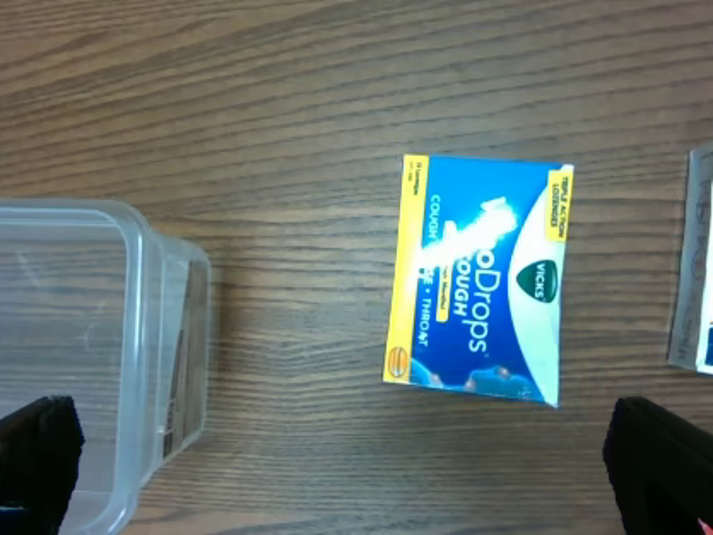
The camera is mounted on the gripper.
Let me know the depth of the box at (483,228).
around 265 mm
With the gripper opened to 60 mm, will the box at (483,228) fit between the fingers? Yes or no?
no
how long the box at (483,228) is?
around 111 mm
